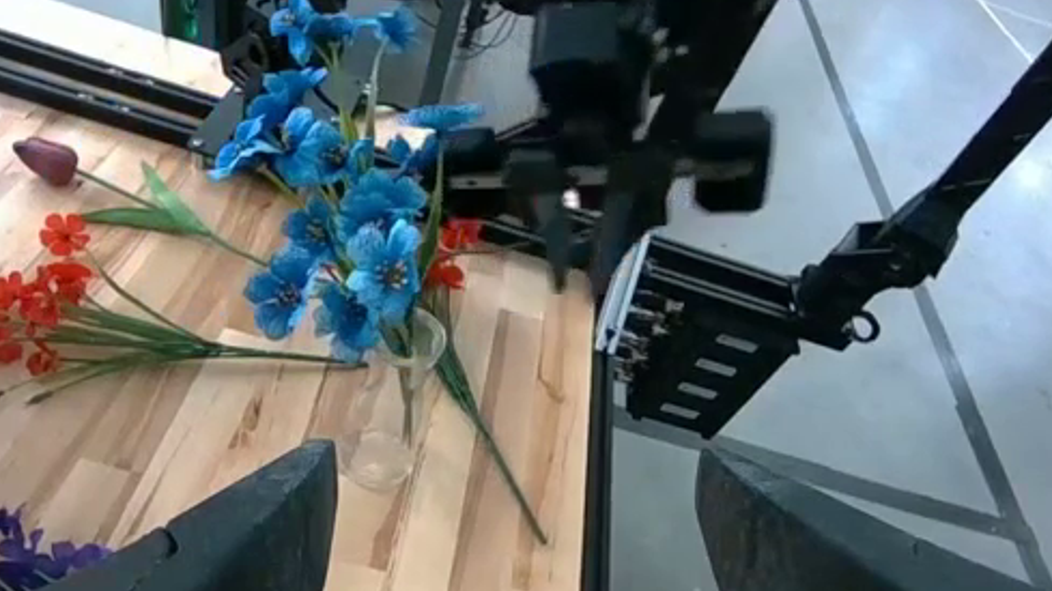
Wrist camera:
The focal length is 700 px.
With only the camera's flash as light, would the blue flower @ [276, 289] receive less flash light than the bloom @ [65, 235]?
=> no
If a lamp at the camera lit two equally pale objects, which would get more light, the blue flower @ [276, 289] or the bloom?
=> the blue flower
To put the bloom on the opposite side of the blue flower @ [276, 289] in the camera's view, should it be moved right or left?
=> right
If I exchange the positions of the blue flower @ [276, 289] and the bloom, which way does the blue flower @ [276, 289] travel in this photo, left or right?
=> left
